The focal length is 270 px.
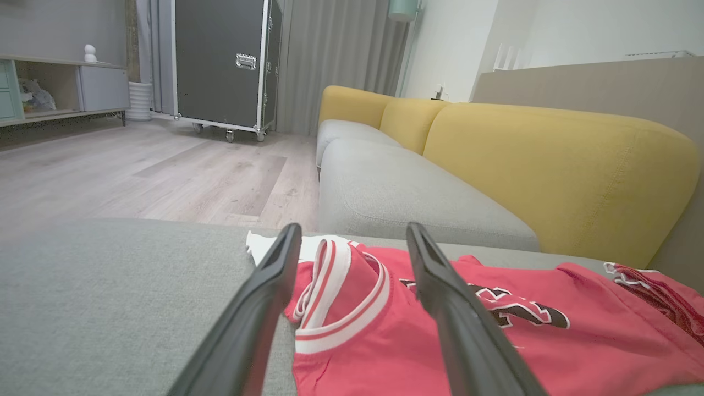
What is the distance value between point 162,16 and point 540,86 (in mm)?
3718

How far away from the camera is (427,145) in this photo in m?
1.640

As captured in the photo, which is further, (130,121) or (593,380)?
(130,121)

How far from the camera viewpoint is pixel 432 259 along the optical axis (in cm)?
8.6

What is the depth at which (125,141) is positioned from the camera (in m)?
1.919

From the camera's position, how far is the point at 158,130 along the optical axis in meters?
2.436

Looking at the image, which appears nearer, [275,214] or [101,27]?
[275,214]

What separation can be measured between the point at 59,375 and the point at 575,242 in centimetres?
93.7

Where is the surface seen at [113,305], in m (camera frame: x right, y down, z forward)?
(-0.204, 0.082, 0.222)

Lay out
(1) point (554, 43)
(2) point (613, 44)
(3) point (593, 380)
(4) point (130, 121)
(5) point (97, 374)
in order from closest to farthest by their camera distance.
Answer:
(5) point (97, 374), (3) point (593, 380), (2) point (613, 44), (1) point (554, 43), (4) point (130, 121)

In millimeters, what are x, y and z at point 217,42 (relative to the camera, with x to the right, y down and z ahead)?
(-1084, -1355, 2131)

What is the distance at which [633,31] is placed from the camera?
1.056 metres

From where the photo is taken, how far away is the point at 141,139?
2.026 metres

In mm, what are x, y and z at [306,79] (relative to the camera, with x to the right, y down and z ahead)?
(-568, -1635, 3352)

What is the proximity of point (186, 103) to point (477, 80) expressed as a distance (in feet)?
7.601

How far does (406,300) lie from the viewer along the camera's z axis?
0.240 meters

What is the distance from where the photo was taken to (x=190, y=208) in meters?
1.178

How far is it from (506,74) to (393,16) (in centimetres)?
195.0

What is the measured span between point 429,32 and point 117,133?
2936 millimetres

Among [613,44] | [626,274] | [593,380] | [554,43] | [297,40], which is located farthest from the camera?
[297,40]

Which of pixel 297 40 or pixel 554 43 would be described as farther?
pixel 297 40

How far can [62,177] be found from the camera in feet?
3.993

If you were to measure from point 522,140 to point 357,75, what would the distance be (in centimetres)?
296.6
